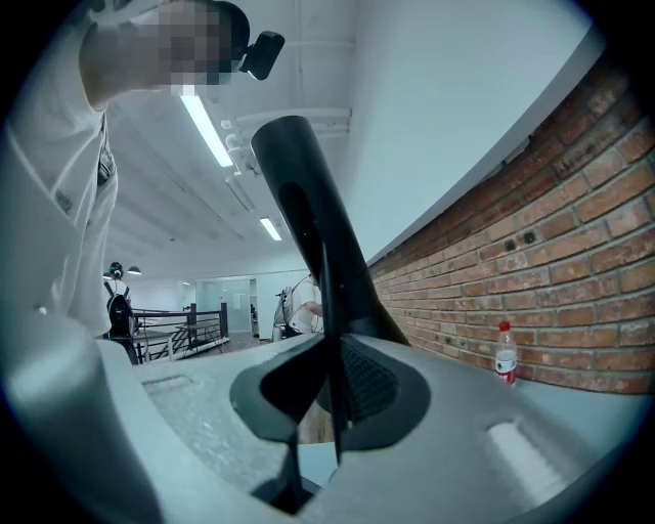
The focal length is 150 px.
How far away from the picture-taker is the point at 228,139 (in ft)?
3.882

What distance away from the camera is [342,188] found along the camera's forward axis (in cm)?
192.7

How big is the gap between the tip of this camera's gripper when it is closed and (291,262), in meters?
4.715

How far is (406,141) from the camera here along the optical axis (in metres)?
0.556

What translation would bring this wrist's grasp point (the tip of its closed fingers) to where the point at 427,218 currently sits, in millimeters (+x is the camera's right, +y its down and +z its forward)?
(432, -227, 498)

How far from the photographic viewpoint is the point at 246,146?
130.2 cm

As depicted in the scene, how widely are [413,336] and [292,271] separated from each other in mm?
4088

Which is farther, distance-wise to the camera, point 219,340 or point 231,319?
point 231,319

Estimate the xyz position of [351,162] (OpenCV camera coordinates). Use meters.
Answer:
(0.212, -0.966, 1.403)

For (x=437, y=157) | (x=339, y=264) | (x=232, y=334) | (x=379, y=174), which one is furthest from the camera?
(x=232, y=334)

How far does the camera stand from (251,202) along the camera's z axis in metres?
2.286

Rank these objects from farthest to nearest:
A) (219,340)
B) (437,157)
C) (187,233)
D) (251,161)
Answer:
(187,233), (219,340), (251,161), (437,157)

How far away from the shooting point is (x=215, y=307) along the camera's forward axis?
4.614 m

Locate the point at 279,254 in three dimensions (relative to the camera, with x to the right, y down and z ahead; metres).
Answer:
(-1.589, -0.120, 4.720)

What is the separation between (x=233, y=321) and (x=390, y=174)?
20.213 ft

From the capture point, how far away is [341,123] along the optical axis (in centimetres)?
125.1

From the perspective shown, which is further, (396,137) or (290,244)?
(290,244)

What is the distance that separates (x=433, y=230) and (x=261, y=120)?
1.697 meters

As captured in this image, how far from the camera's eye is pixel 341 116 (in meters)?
1.171

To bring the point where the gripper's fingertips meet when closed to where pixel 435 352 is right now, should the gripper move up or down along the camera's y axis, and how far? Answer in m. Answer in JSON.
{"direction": "down", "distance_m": 0.467}

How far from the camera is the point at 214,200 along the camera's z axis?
2.857 m

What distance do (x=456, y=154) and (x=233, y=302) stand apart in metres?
6.270

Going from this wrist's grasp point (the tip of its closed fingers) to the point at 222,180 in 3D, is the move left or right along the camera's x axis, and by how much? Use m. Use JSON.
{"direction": "left", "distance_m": 2.056}

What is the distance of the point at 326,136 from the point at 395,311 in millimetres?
1781

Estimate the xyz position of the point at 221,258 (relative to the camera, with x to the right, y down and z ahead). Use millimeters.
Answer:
(-3712, 11, 4638)

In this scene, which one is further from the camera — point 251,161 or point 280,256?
point 280,256

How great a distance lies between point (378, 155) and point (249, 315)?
578.6cm
